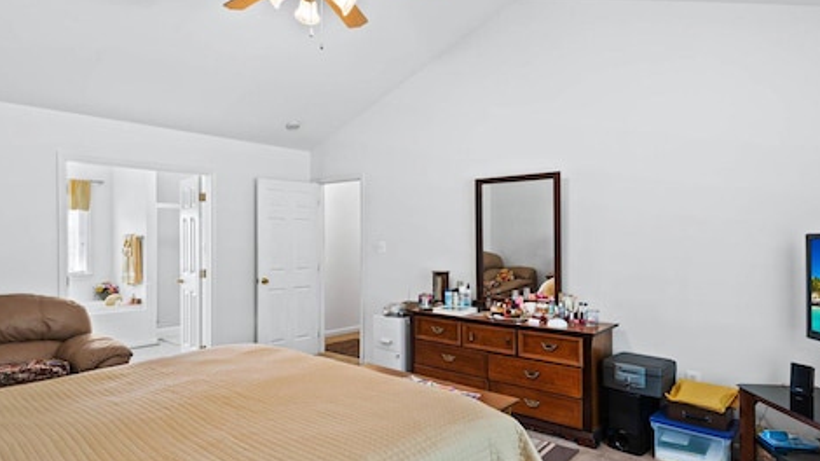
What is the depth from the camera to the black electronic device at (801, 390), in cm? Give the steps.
Opposite edges: (802, 363), (800, 415)
True size across the view ≈ 26.7 cm
Size in pixels = sqrt((802 - 800)^2 + (415 - 363)^2) = 52 px
Focal length ≈ 510 px
Distance from the camera = focal length * true size / size in pixels = 510 * 26.7 / 52 = 261.9 cm
